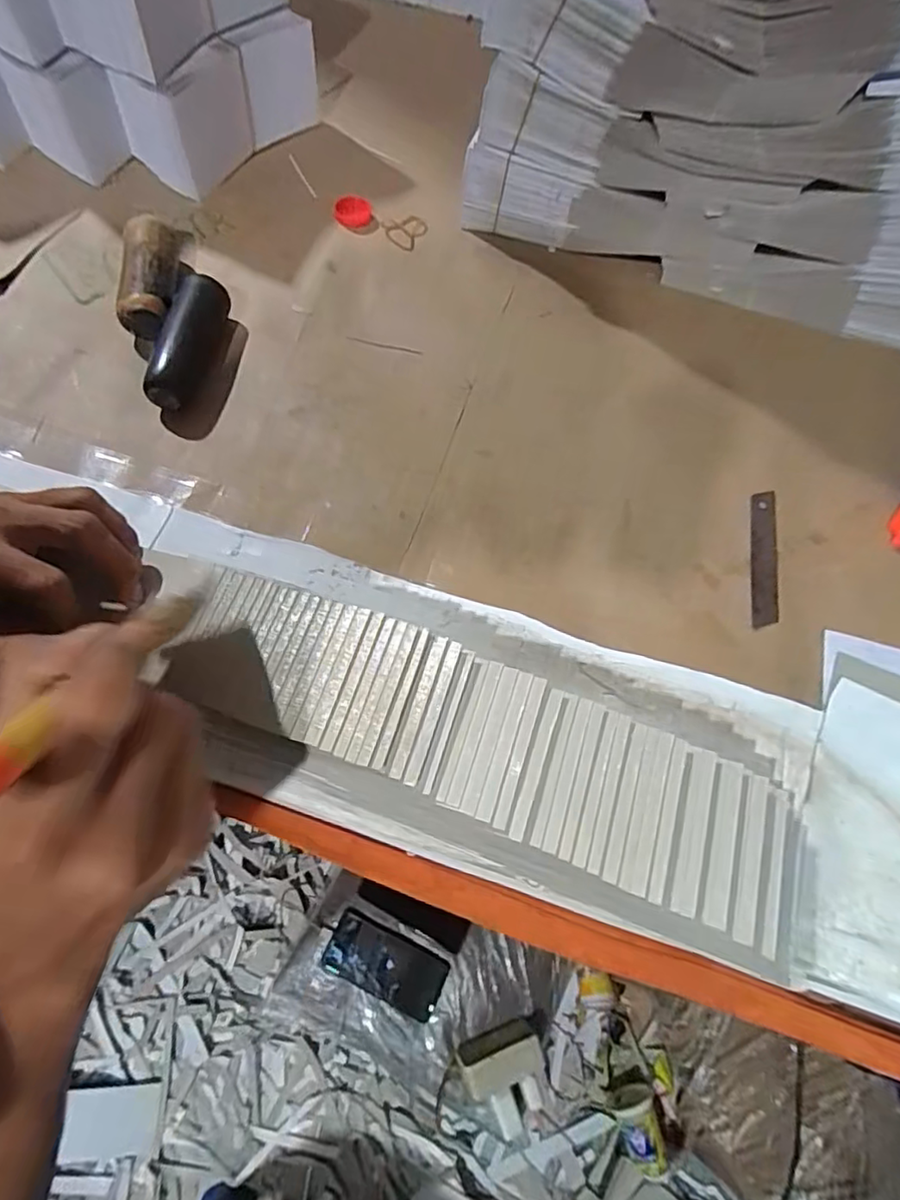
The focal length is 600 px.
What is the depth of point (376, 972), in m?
0.824
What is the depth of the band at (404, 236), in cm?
52.0
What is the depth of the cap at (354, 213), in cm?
52.0
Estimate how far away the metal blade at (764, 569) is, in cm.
38.9
